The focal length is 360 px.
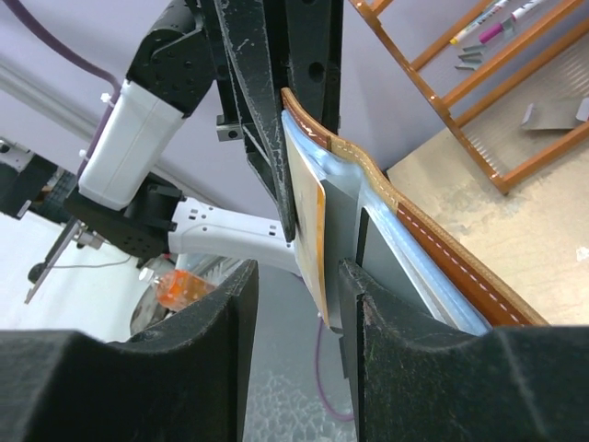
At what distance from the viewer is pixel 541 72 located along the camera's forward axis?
545 millimetres

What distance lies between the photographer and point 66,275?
258.7 cm

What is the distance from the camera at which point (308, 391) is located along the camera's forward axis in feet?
1.876

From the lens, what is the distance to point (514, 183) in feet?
1.599

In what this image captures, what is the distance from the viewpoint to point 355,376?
0.102 m

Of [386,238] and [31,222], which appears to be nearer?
[386,238]

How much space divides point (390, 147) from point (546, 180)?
319 mm

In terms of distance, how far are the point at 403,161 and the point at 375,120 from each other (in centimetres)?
9.7

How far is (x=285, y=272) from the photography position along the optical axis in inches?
30.82

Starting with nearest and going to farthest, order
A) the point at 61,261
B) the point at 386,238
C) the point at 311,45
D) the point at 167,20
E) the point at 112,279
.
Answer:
the point at 386,238, the point at 311,45, the point at 167,20, the point at 61,261, the point at 112,279

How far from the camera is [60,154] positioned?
0.938 m

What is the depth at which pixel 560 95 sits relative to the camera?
505 millimetres

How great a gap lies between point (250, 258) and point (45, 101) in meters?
0.467

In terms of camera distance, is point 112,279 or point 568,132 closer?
point 568,132

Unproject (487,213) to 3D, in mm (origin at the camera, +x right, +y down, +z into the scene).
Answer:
(264, -18, 507)

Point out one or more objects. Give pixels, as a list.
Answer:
- orange card (308, 222)

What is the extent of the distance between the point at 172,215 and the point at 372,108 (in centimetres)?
42.2

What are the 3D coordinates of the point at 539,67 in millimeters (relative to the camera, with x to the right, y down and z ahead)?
(368, -243, 549)
